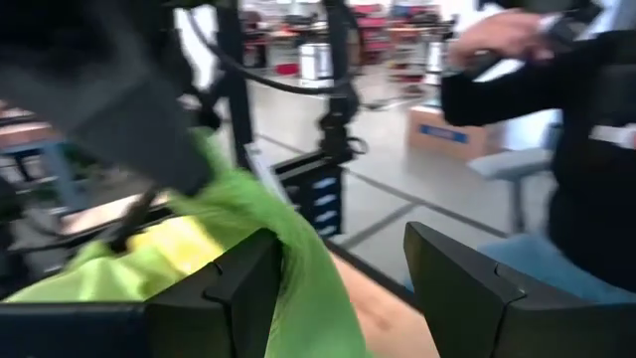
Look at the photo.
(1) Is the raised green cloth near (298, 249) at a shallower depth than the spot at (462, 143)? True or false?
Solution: True.
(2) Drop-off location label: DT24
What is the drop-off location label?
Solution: The drop-off location label is DT24.
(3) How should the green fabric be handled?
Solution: Grip an edge and lift gently.
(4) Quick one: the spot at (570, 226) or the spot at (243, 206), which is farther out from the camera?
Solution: spot at (570, 226)
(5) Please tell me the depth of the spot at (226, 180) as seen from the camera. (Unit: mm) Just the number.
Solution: 107
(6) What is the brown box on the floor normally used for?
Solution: It is normally used for storing or shipping things.
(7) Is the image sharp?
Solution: No, much of the image is blurry.
